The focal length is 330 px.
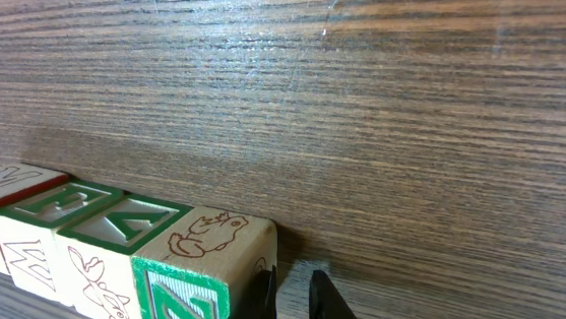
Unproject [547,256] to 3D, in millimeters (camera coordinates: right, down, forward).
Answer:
(63, 23, 76)

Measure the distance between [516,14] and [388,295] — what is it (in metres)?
0.077

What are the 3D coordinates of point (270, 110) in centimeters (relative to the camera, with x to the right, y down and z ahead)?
(-0.3, -1.3, 9.1)

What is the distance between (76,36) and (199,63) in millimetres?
47

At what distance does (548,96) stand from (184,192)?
103 mm

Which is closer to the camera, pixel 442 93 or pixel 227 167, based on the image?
pixel 442 93

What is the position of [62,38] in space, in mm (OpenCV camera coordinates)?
(-73, -40, 112)

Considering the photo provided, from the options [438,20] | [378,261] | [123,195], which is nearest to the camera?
[438,20]

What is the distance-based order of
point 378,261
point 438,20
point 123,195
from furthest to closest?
point 123,195 → point 378,261 → point 438,20

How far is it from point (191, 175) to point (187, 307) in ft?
0.136

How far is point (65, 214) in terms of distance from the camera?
0.346ft

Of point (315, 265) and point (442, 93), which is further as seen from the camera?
point (315, 265)

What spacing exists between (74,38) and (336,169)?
3.75 inches

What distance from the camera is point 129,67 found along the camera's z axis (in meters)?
0.105

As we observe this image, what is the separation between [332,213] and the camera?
0.308 feet

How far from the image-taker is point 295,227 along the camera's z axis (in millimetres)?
100

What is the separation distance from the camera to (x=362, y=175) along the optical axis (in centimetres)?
8.7

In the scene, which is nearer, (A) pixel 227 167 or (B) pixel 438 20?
(B) pixel 438 20

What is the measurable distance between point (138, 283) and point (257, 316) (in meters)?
0.041

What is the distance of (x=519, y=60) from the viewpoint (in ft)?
0.219

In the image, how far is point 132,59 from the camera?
0.339 ft

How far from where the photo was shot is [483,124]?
0.073 meters

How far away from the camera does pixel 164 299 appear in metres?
0.087
